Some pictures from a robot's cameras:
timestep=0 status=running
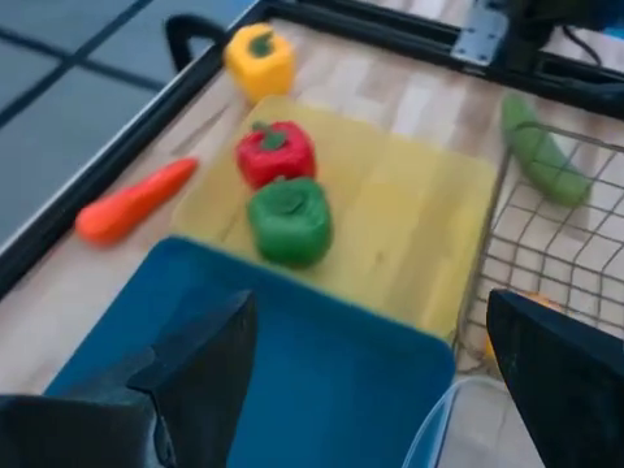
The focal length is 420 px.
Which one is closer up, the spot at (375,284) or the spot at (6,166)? the spot at (375,284)
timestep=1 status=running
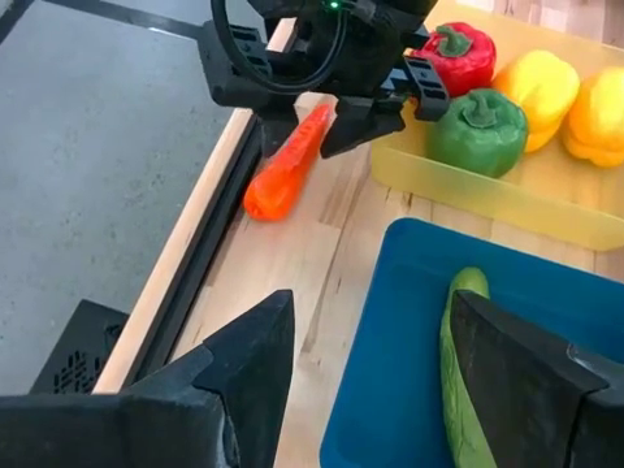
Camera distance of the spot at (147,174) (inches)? ~55.0in
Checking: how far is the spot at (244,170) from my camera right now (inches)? ~15.3in
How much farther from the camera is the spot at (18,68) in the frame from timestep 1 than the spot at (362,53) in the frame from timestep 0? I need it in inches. 39.4in
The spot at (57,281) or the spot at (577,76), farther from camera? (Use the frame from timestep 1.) the spot at (57,281)
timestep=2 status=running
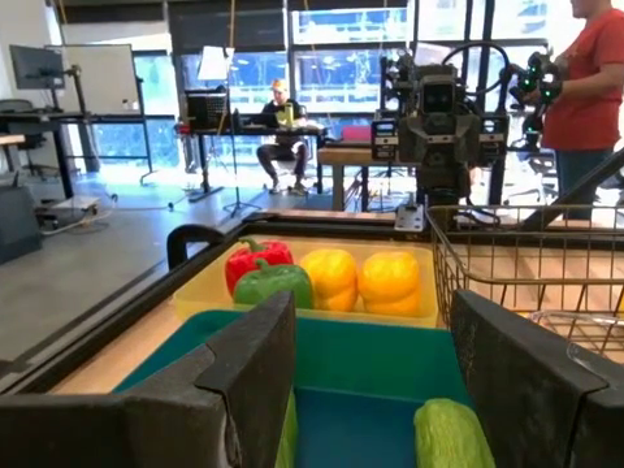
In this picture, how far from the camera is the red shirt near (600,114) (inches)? ~74.0in
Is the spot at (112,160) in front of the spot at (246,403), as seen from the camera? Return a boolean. false
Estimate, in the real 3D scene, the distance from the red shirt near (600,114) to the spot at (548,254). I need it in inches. ~64.4in
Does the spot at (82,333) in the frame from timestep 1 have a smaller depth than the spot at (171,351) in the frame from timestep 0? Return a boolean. false
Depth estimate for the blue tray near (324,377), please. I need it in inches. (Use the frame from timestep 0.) ~14.1in
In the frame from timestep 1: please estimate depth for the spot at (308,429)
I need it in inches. ~12.5in
